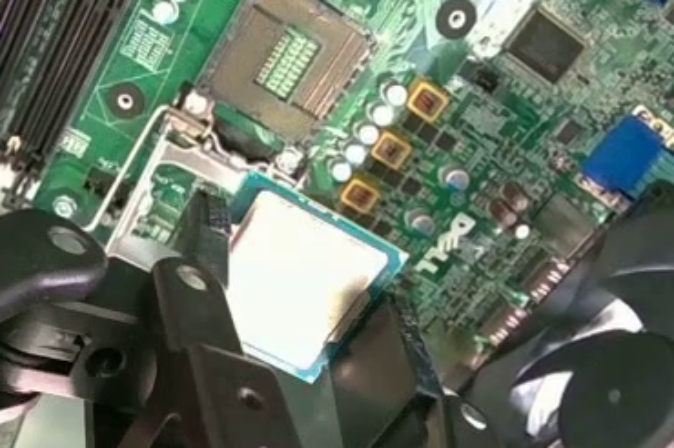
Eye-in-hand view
**Which direction, right or left, gets the black fan over to the cpu?**
left

**Is the socket narrow enough for gripper fingers that max out at 3 centimeters?**
No

**The black fan stays where it is. Does the socket need to be moved left or right to reach it?**
right

**Destination is the cpu. Moving the socket there: closer to the camera or farther from the camera?**
closer

**Which direction in the image, down or up, should the socket be moved toward the cpu?**
down

**Toward the socket, does the black fan need to move up or down in the image?**
up

